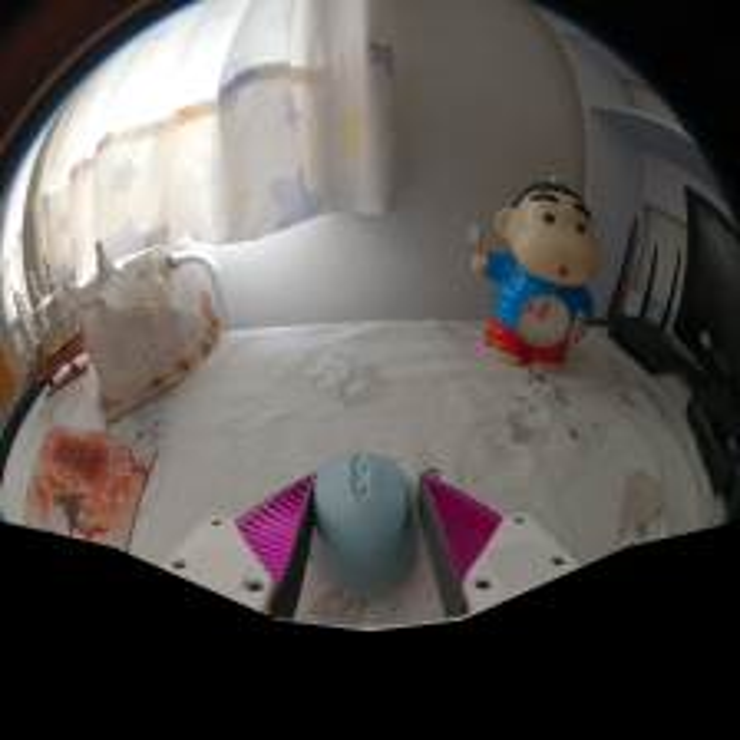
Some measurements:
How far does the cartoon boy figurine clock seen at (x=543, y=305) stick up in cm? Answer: 20.1
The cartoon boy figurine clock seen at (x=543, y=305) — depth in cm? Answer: 26.6
